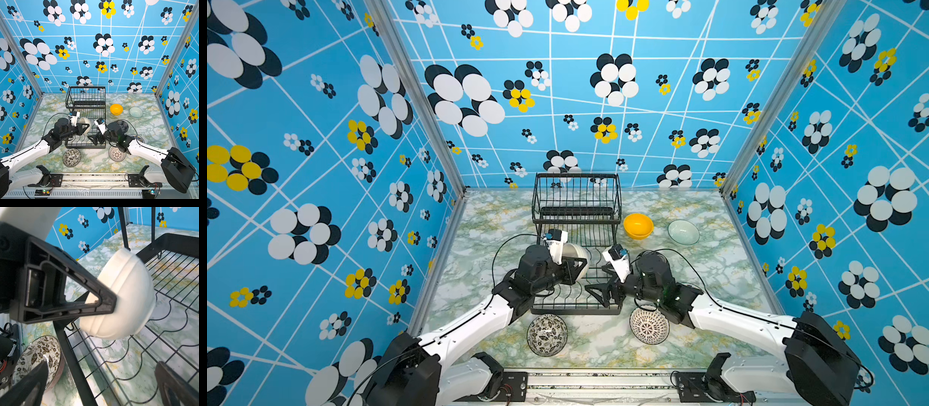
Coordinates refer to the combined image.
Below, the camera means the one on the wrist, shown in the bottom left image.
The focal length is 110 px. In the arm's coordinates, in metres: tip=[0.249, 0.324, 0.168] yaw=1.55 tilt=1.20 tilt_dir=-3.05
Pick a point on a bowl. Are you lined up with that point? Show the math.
Bowl: pixel (122, 296)
Spot straight below the gripper: (122, 390)
Gap right in the picture ~ 0.029 m
Gap up in the picture ~ 0.050 m
Picture right, in the arm's axes = (cos(yaw), sin(yaw)) = (cos(1.55), sin(1.55)) = (0.021, 1.000)
Picture up, in the arm's axes = (-sin(yaw), cos(yaw)) = (-1.000, 0.021)
Move = gap right * picture right + gap up * picture up = 0.029 * (0.021, 1.000) + 0.050 * (-1.000, 0.021) = (-0.049, 0.030) m
Target = tip + move = (0.249, 0.324) + (-0.049, 0.030) = (0.200, 0.354) m
Distance to move = sqrt((-0.049)**2 + 0.030**2) = 0.057 m
Lined up (within 0.02 m)? 0.057 >= 0.02, so no
